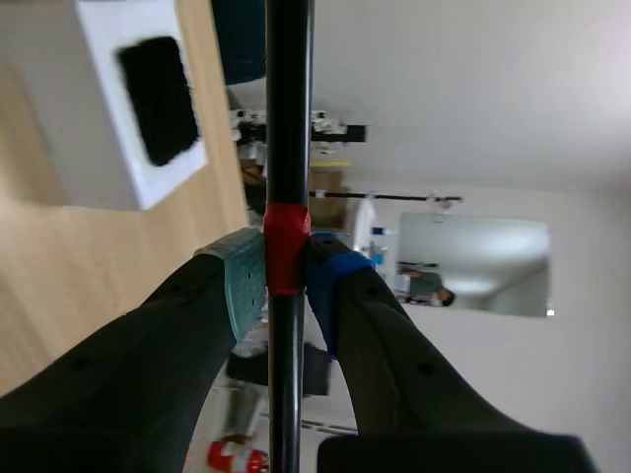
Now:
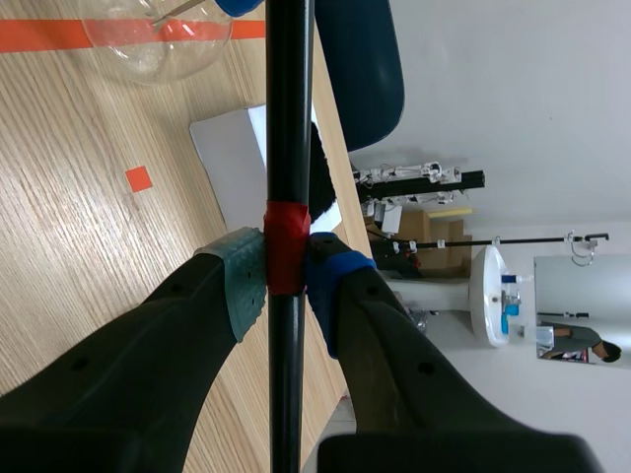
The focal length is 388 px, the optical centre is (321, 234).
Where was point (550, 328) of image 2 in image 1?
[407, 277]
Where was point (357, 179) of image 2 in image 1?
[241, 118]
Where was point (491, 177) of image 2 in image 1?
[373, 134]
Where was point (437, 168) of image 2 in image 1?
[323, 116]
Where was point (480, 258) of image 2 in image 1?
[354, 210]
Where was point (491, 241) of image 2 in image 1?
[365, 195]
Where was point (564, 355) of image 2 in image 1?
[414, 298]
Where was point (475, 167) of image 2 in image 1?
[359, 120]
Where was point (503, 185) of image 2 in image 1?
[382, 142]
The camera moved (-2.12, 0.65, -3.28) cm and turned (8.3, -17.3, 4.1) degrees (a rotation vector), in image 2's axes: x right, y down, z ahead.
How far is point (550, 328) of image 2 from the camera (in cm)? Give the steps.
Match in image 1: (407, 277)
Lens distortion: small
With the camera's turn undone = (407, 277) rotated by (-8.3, 17.3, -4.1) degrees = (554, 333)
Disparity in y = 333 − 328 = 5 px, too small to triangulate
Estimated depth ≈ 238.9 cm
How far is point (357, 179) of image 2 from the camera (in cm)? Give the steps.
Match in image 1: (241, 118)
Lens distortion: small
With the camera's turn undone = (241, 118) rotated by (-8.3, 17.3, -4.1) degrees = (354, 180)
Disparity in x = 354 − 357 = -3 px, too small to triangulate
Estimated depth ≈ 210.4 cm
